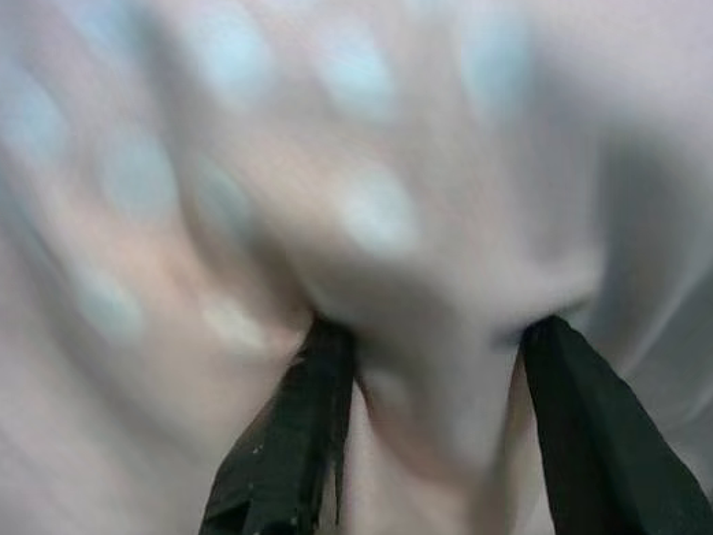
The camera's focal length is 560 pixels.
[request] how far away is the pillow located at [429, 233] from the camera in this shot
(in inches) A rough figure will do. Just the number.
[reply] 3
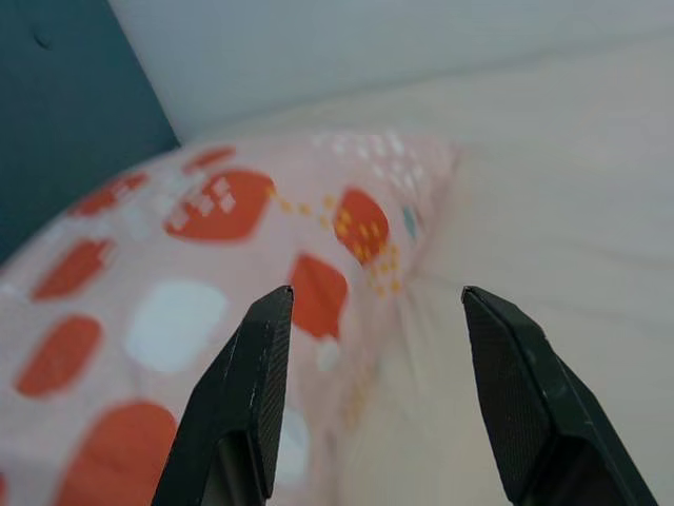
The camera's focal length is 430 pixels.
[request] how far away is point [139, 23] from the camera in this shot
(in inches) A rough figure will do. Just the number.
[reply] 30
